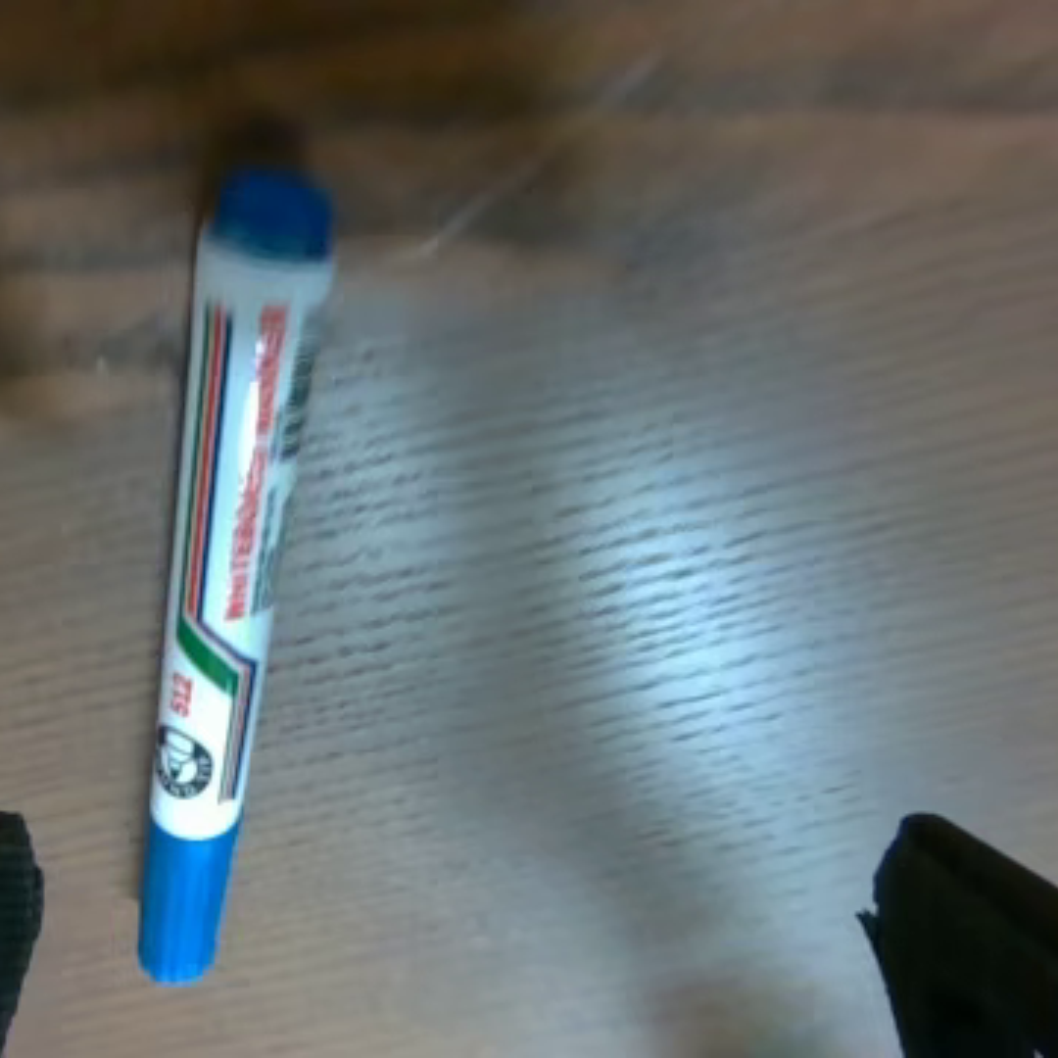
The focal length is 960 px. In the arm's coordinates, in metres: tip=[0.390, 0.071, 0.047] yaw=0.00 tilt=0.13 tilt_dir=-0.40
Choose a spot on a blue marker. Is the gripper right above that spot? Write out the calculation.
Blue marker: pixel (265, 251)
Going straight down, the gripper lands at: (394, 565)
Gap right in the image ~ -0.015 m
Gap up in the image ~ 0.051 m
Image right, in the arm's axes = (cos(yaw), sin(yaw)) = (cos(0.00), sin(0.00)) = (1.000, 0.000)
Image up, in the arm's axes = (-sin(yaw), cos(yaw)) = (0.000, 1.000)
Move = gap right * image right + gap up * image up = -0.015 * (1.000, 0.000) + 0.051 * (0.000, 1.000) = (-0.015, 0.051) m
New position = tip + move = (0.390, 0.071) + (-0.015, 0.051) = (0.375, 0.122) m
Length of the move = sqrt((-0.015)**2 + 0.051**2) = 0.053 m
Lined up (within 0.02 m)? 0.053 >= 0.02, so no
